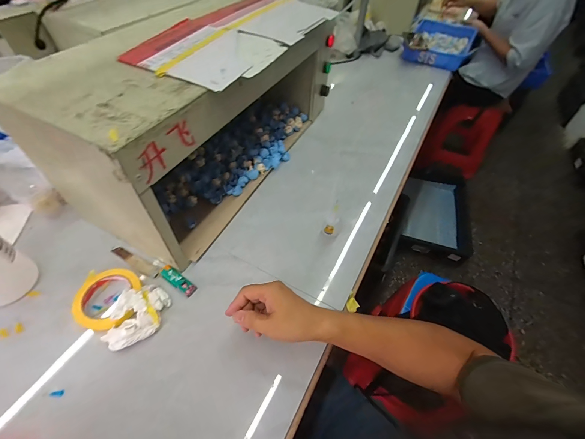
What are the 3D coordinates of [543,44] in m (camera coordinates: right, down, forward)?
(0.984, -0.685, 1.096)

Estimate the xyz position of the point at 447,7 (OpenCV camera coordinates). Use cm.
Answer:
(79.7, -108.9, 143.4)

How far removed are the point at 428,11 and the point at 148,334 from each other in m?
1.836

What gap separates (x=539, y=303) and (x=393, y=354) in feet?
4.125

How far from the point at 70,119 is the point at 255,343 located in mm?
409

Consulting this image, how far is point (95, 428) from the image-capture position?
14.71 inches

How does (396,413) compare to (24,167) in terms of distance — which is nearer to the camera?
(396,413)

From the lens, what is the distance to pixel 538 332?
3.826 ft

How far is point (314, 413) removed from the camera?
58.9cm

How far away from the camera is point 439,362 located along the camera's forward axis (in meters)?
0.384

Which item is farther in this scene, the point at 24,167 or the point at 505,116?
the point at 505,116

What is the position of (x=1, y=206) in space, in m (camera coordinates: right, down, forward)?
(-0.640, -0.028, 0.613)

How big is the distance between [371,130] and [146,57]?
0.704 m

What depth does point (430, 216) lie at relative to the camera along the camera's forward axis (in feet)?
4.982

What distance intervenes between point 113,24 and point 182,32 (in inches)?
6.12

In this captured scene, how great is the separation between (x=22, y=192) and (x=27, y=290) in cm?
19.9

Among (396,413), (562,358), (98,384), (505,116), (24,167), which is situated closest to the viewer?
(98,384)

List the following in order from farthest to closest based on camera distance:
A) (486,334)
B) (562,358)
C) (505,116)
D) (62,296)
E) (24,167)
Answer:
(505,116) → (562,358) → (486,334) → (24,167) → (62,296)

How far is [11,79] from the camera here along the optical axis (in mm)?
396

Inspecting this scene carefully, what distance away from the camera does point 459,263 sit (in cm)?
134.1

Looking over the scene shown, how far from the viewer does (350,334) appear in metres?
0.388

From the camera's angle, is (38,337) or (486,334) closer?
(38,337)

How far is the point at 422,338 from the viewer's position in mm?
401
